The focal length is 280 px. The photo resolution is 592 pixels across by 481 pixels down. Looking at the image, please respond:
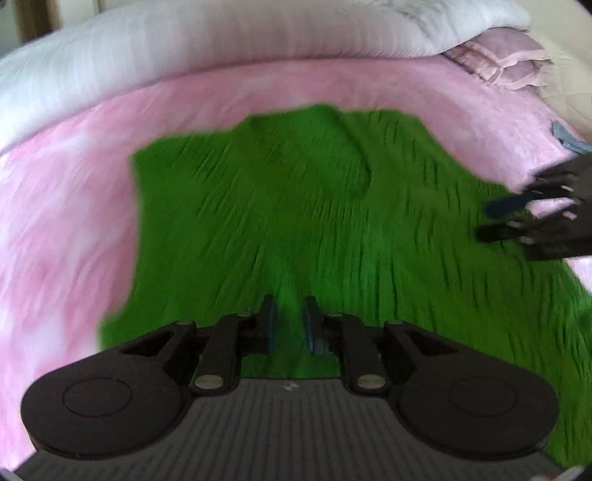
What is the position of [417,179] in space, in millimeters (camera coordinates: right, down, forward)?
(121, -53, 235)

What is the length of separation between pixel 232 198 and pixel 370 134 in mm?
163

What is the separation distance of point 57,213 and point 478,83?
35.26 inches

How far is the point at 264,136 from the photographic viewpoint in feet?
0.828

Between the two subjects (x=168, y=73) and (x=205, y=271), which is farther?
(x=168, y=73)

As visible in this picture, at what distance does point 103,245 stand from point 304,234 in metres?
0.164

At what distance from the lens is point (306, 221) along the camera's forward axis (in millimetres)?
196

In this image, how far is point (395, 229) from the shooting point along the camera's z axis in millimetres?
195

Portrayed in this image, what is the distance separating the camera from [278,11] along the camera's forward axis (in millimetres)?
373

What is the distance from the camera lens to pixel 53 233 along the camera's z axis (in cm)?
19.3

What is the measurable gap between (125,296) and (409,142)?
306 mm

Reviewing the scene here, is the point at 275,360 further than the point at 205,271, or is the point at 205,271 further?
the point at 205,271

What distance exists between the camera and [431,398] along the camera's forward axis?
0.050 m

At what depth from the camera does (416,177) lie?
0.237 m

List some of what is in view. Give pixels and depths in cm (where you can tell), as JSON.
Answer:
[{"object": "white striped duvet", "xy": [192, 48], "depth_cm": 35.3}, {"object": "green knitted vest", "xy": [333, 207], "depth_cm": 20.5}, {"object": "pink pillow", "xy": [500, 63]}]

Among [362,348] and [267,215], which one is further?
[267,215]

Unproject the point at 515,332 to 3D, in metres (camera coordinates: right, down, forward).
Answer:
(0.182, 0.077, 0.154)

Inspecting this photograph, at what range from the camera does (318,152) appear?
0.243 metres
